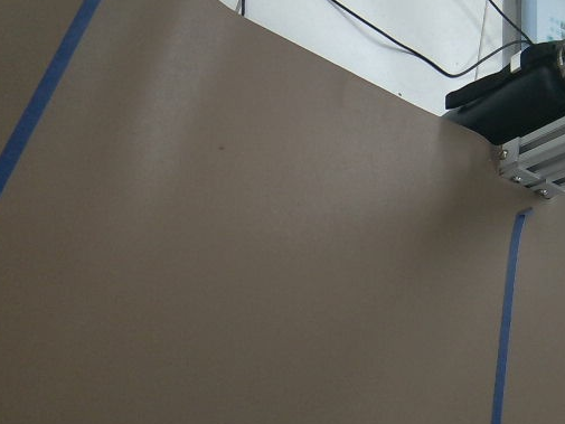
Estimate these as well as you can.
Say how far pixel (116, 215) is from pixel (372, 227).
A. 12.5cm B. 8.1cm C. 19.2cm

C

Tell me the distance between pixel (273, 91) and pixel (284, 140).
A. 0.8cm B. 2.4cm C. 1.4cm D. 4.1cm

D

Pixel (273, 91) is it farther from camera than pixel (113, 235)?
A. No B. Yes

B

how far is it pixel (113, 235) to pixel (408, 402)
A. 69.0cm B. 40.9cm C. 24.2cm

C

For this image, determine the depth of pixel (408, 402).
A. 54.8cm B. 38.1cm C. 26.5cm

B

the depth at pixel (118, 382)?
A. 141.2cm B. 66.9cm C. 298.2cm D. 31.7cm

D

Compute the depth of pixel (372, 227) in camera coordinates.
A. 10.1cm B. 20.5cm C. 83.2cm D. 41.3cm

D

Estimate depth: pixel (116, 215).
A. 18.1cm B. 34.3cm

B

